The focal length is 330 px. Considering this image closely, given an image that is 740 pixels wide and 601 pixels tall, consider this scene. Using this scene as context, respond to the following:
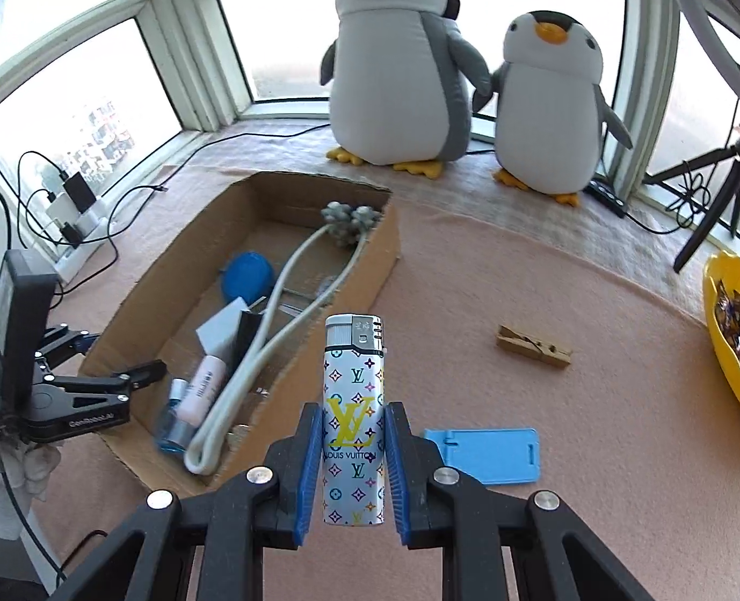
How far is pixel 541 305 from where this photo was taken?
246 millimetres

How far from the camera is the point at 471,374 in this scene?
8.64 inches

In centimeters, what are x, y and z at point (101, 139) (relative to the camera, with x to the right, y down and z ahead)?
(-47.8, -31.0, 40.3)

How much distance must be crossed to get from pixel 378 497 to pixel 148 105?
0.72 m

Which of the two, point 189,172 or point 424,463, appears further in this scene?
point 189,172

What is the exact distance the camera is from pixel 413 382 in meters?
0.22

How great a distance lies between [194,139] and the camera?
1.819 ft

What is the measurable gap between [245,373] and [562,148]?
1.160ft

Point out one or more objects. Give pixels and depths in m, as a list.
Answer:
- box (382, 254): 0.243 m
- pink cloth (538, 276): 0.263 m
- lighter (353, 421): 0.110 m
- clothespin (534, 353): 0.214 m

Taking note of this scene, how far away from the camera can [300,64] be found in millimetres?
465

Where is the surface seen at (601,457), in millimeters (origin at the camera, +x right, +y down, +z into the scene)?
(162, 103, 168)

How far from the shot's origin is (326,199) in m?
0.28

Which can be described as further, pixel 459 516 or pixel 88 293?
pixel 88 293

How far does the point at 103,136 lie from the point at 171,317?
0.46m

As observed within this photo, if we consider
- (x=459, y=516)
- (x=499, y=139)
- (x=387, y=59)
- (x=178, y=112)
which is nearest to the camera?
(x=459, y=516)

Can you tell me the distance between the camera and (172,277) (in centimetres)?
25.7

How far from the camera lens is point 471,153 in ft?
1.29

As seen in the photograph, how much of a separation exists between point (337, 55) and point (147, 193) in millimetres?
389
